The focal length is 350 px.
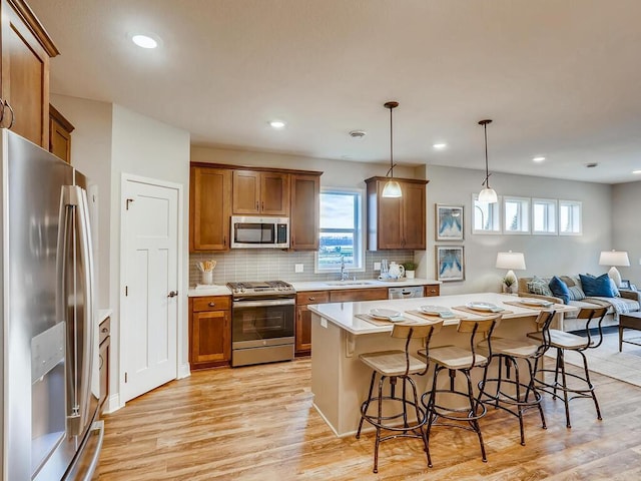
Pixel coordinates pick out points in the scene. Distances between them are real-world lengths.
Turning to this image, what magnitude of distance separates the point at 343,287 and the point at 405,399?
2.19 meters

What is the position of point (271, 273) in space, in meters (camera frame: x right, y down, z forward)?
(-0.68, 0.46, 4.96)

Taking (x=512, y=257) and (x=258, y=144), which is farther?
(x=512, y=257)

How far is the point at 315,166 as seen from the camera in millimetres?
5207

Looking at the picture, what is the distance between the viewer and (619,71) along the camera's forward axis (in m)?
2.56

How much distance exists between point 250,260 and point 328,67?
2.96 metres

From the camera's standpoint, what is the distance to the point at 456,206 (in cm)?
580

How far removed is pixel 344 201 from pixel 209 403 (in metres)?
3.35

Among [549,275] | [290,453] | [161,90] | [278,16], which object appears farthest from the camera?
[549,275]

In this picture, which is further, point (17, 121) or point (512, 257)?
point (512, 257)

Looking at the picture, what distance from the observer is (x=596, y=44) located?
2207mm

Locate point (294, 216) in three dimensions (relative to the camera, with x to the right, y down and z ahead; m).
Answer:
(-0.34, -0.32, 4.77)

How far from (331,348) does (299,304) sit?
5.61 ft

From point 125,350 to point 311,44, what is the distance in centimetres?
296

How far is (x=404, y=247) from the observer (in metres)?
5.37

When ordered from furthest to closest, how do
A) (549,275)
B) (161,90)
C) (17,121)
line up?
(549,275) > (161,90) > (17,121)

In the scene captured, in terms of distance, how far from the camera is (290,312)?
4.35 meters

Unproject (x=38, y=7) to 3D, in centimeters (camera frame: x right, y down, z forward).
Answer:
(-147, -122, 185)

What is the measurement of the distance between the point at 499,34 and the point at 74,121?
10.7 ft

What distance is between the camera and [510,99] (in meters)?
3.09

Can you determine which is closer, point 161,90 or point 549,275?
point 161,90

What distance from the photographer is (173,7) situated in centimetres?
186

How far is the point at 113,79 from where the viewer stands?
8.81ft
